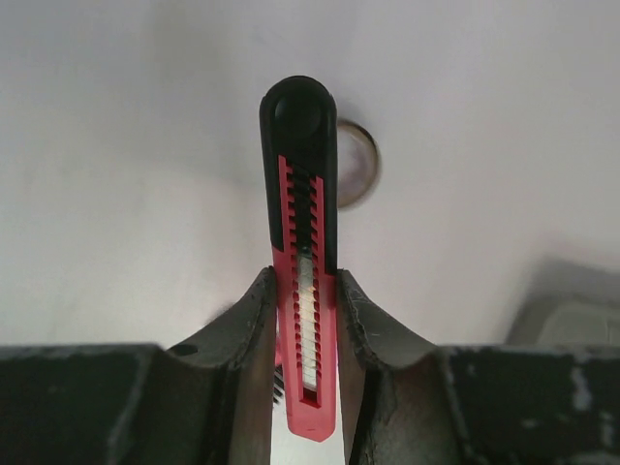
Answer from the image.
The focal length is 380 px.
The camera depth at the spot at pixel (439,247) is 8 inches.
From the lens, the red-and-black snap-off knife @ (301,223) is about 5 inches away.
From the lens, the spot at pixel (315,357) is about 6 inches away.
The camera is separated from the spot at pixel (403,242) by 8 inches.
The distance separating the spot at pixel (534,188) and the red-and-black snap-off knife @ (301,223) is roughly 6 inches.
